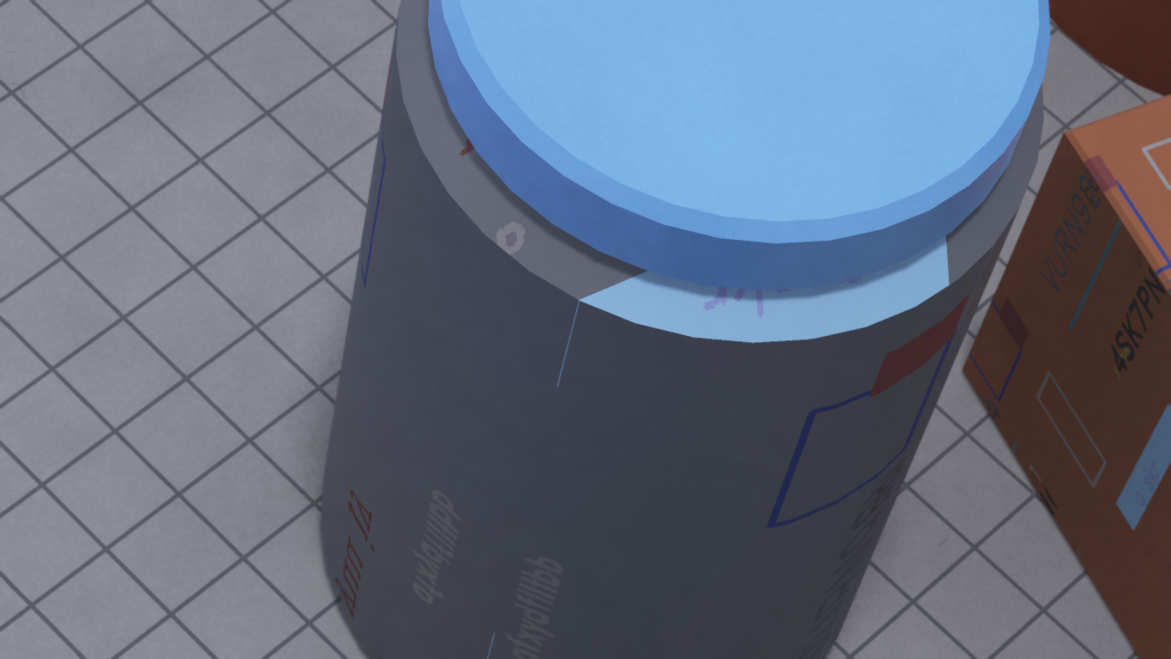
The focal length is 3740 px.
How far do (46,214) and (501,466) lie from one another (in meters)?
0.143

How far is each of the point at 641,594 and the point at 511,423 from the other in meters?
0.042

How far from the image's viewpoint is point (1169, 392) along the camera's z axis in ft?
1.911

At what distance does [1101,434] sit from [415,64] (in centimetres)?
16.1

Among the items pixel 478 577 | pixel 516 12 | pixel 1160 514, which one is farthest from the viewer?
pixel 1160 514

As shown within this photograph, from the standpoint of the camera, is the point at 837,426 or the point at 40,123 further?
the point at 40,123

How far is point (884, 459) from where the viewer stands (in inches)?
21.06

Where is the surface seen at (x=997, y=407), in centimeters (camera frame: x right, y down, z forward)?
(7.0, 1.3, 63.9)

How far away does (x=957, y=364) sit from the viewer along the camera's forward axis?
0.648 m

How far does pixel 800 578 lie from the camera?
1.817ft

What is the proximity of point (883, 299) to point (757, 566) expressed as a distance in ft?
0.217

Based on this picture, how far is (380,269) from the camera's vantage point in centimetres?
53.0

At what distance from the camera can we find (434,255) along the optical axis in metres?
0.505

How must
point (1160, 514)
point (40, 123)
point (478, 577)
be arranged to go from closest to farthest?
point (478, 577)
point (1160, 514)
point (40, 123)

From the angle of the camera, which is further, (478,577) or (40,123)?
(40,123)

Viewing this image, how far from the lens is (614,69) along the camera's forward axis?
0.481m

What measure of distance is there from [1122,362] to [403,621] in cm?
12.1

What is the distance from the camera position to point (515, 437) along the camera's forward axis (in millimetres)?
519

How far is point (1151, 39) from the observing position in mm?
675

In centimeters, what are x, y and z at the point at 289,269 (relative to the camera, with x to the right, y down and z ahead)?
(-5.1, -1.0, 63.9)

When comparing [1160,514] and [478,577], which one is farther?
[1160,514]

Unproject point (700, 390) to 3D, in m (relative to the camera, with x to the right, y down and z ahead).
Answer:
(0.015, 0.008, 0.496)

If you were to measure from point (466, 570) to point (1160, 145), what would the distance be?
0.130 meters
